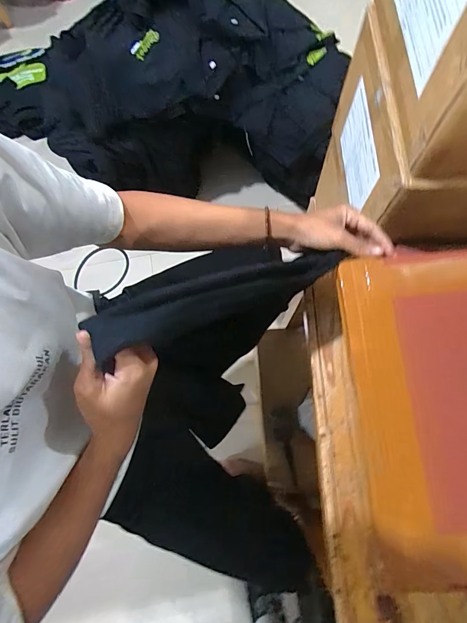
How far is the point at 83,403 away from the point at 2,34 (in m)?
2.109

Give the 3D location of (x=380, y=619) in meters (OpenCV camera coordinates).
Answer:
(0.201, 0.420, 0.473)

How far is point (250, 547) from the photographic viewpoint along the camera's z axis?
0.594 meters

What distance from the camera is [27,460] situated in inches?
13.06

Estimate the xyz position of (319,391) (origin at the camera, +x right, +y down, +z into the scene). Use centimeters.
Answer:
(13.7, 12.6, 55.1)

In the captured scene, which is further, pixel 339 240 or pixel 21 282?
pixel 339 240

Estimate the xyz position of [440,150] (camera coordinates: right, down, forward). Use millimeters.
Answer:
(250, -193, 417)

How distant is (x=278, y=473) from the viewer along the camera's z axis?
86.5 cm

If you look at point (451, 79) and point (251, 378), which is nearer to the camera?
point (451, 79)

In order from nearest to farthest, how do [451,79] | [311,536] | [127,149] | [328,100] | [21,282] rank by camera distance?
[21,282]
[451,79]
[311,536]
[328,100]
[127,149]

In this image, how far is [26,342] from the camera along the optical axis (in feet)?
1.010

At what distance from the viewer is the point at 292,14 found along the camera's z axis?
1035mm

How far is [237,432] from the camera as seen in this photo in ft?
3.607

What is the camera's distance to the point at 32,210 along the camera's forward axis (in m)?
0.332

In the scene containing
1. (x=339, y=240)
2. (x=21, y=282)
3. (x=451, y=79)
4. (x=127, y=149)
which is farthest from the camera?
(x=127, y=149)

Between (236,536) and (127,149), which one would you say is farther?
(127,149)

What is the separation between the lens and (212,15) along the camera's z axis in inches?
34.93

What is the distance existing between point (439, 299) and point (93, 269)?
0.607 m

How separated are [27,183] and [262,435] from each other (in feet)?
3.131

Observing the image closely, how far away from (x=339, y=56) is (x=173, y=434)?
42.83 inches

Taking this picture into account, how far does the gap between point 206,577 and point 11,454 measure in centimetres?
91.0

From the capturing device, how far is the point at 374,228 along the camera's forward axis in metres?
0.469

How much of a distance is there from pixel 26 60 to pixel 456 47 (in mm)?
1743
